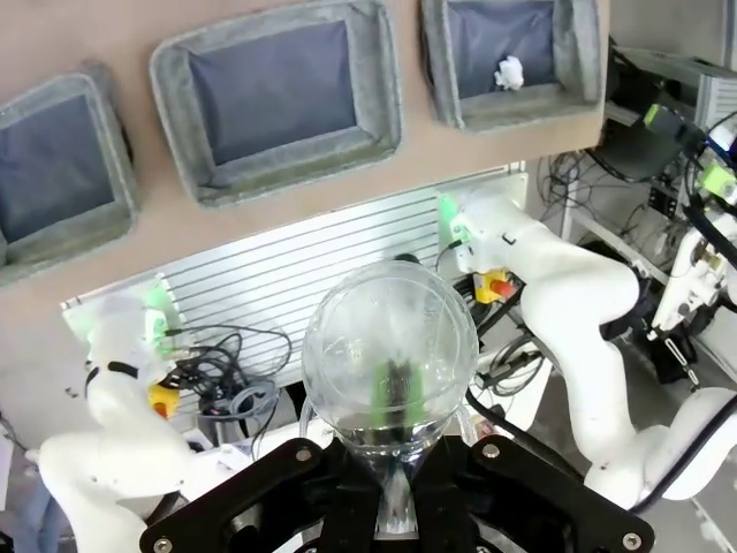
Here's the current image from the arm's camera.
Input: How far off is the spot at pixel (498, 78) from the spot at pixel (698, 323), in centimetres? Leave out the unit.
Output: 321.5
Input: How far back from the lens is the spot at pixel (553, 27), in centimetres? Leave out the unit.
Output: 56.2
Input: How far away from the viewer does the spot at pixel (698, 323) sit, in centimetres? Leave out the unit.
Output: 262.3
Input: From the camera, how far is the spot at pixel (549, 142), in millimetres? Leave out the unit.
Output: 710
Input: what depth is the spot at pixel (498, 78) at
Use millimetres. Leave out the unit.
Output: 583
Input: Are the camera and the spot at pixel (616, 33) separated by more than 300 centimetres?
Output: no
